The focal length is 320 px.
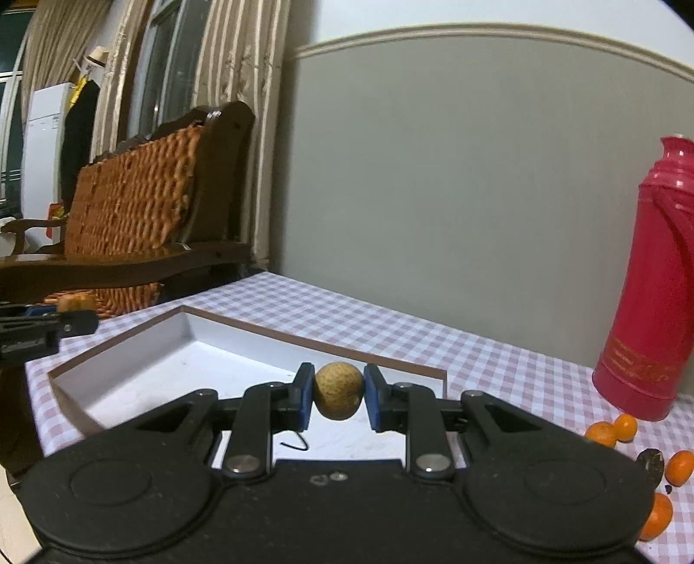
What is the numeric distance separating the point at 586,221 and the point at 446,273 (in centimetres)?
26.7

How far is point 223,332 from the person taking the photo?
36.8 centimetres

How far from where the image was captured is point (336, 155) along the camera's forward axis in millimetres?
628

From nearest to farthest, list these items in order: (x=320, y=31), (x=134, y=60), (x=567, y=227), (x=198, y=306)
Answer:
(x=567, y=227), (x=198, y=306), (x=320, y=31), (x=134, y=60)

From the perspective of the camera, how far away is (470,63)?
0.426 m

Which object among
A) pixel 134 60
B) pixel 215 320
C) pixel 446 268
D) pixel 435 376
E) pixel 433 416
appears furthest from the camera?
pixel 134 60

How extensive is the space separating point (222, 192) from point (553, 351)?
0.738 m

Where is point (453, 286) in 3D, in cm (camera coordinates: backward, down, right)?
(-54.6, -1.2, 20.1)

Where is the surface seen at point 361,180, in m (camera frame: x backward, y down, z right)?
(-0.608, -0.221, 0.042)

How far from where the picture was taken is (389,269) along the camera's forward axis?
2.013ft

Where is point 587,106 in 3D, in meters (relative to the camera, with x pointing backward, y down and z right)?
(-0.334, -0.297, 0.396)

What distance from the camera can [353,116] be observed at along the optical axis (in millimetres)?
584

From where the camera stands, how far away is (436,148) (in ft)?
1.667

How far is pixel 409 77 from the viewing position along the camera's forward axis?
499mm

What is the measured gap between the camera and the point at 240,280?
65.9 centimetres

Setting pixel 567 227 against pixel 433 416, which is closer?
pixel 433 416

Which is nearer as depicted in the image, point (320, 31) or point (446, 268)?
point (446, 268)

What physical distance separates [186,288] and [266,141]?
36.9cm

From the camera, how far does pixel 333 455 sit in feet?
0.783

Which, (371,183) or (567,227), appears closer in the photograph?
(567,227)

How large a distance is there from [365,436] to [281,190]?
0.617 metres

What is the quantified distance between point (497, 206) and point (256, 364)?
43.4 centimetres

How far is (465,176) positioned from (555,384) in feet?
1.171
